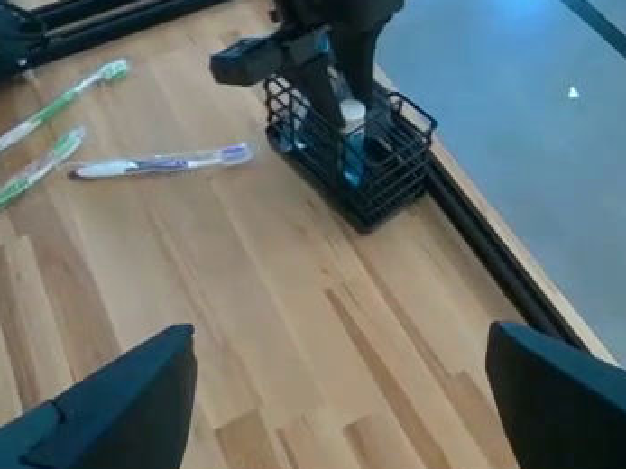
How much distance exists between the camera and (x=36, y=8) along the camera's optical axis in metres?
0.712

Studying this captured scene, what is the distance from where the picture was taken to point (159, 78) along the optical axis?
25.95 inches

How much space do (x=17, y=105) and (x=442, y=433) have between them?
1.814 feet

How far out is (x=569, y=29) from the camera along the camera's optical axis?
6.510ft

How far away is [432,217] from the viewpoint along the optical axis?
0.563 meters

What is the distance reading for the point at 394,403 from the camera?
0.471m

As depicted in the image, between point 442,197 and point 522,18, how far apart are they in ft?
5.641

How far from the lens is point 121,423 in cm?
7.0

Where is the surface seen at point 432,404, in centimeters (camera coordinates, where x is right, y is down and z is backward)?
(9.5, 13.7, -47.0)

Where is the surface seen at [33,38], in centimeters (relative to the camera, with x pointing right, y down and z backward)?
(-32.0, -22.4, -65.9)

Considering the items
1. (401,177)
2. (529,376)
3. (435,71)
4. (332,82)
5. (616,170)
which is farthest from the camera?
(435,71)

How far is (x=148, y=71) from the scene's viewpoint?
2.179 ft

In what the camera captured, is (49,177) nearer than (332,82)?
No

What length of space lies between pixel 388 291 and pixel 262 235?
0.422ft

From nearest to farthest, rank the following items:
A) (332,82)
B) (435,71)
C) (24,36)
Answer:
(332,82)
(24,36)
(435,71)

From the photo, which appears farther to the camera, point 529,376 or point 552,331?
point 552,331

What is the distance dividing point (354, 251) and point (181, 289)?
16.2 cm

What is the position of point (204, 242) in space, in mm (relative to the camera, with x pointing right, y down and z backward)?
(-102, 8, -548)

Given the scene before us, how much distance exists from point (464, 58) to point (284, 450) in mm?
1721

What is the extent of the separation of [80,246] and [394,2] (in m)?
0.351

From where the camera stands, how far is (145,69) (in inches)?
26.22

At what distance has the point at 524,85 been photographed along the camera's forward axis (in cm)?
185.0
